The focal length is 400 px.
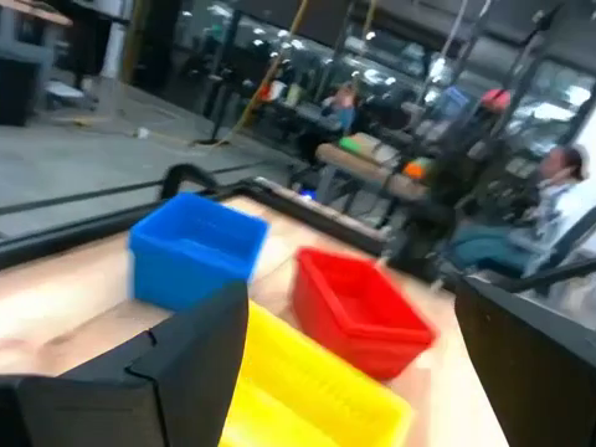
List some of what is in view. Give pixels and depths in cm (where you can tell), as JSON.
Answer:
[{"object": "yellow basket", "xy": [312, 385], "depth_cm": 29.9}, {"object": "blue basket", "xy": [194, 248]}, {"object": "red basket", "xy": [356, 304], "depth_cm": 51.2}]

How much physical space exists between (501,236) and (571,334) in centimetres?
274.5

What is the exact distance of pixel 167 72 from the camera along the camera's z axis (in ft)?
16.40

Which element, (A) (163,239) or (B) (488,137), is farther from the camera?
(B) (488,137)

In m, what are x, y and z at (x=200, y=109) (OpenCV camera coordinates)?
(-1.226, -1.434, 5.144)

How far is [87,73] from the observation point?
4.20m

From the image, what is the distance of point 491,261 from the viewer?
2.52 m

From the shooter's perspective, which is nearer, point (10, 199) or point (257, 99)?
point (10, 199)

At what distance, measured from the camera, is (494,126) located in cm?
59.2

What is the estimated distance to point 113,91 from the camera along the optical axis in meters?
4.91

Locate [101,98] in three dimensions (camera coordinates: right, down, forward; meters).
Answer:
(-2.182, -1.386, 4.552)

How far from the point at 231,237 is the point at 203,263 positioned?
14.5 centimetres

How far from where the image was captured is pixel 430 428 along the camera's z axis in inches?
14.52

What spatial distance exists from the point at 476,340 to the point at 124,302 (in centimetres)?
35.8

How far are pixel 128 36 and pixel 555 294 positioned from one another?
519.6 centimetres

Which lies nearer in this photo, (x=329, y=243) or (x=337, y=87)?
(x=329, y=243)

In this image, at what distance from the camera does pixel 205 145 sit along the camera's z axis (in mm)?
4815

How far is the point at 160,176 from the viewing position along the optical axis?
3.47 meters
